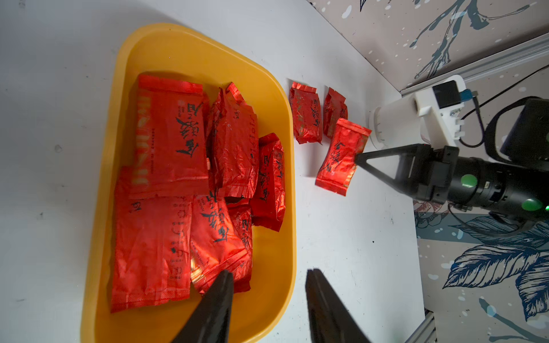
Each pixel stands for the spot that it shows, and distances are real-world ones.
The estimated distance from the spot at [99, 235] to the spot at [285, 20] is 39cm.
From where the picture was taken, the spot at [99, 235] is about 11cm away.
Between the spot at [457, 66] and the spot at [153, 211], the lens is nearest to the spot at [153, 211].
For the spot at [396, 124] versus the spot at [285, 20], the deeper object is the spot at [396, 124].
